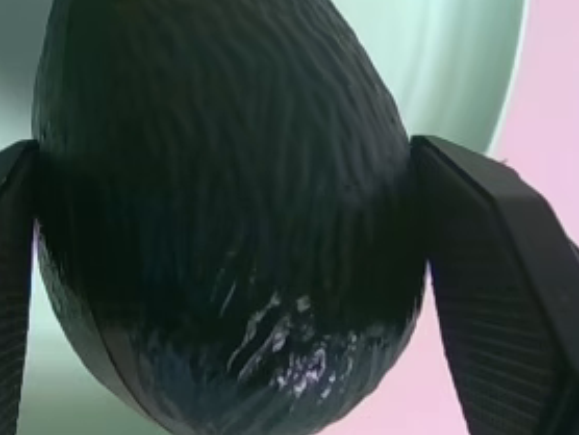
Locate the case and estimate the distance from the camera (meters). I don't see the case anywhere in the frame.
If I drew a straight line from the spot at [278, 90] to the spot at [384, 50], how long would it be? About 0.117 m.
How far away does the dark green avocado @ [225, 225] sit from the point where this was shot? About 0.095 m.
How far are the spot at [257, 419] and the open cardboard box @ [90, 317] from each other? No open cardboard box in view, so I can't say.
